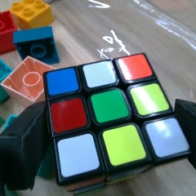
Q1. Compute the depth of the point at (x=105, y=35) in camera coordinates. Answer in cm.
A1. 18.8 cm

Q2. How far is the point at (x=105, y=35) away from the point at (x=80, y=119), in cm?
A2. 13.5 cm

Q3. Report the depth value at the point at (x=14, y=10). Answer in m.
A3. 0.178 m

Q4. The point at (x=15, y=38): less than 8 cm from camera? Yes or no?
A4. no

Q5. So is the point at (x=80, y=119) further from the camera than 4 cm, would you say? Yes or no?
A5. yes

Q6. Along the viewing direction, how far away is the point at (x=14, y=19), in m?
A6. 0.183 m

